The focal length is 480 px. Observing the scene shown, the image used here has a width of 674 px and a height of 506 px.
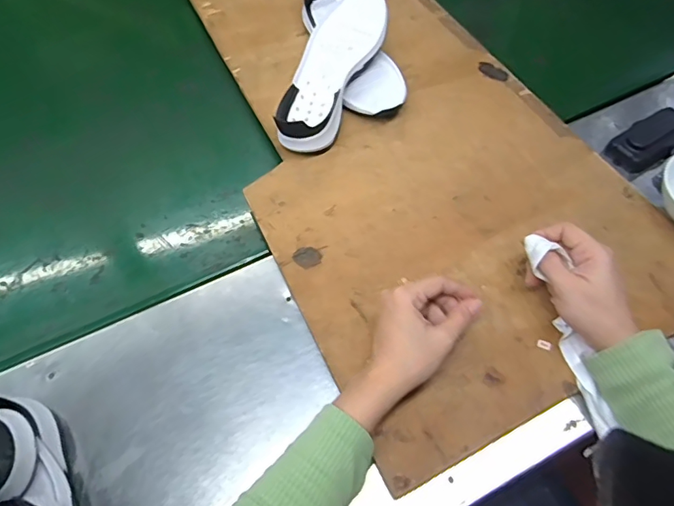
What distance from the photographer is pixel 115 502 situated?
436 mm

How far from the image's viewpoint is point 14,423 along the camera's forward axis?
0.389 m

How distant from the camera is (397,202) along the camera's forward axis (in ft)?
1.786

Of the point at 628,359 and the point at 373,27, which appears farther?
the point at 373,27

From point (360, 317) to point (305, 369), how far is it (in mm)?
72

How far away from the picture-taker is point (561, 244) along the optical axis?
44.3cm

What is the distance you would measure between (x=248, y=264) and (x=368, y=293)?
0.458ft

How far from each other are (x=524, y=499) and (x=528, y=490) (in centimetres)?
1.2

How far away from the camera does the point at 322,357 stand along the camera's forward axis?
1.544 feet

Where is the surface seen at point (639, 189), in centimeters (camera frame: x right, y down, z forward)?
(35.5, -7.5, 55.4)

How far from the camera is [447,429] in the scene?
419 millimetres

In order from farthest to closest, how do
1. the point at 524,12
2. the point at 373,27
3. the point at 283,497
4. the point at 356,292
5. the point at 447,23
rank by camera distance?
the point at 524,12, the point at 447,23, the point at 373,27, the point at 356,292, the point at 283,497

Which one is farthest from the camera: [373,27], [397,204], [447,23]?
[447,23]

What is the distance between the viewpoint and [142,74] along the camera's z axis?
29.67 inches

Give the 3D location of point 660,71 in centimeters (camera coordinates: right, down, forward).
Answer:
(94.8, -53.3, 136.1)

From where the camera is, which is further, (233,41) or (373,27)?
(233,41)

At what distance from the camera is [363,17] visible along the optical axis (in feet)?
2.051

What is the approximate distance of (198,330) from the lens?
1.641ft

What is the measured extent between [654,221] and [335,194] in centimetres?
34.8

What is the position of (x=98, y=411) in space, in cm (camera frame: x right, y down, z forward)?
(-22.4, 14.8, 46.5)

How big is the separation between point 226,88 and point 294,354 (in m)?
0.409

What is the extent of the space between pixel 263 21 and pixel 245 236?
0.360 metres
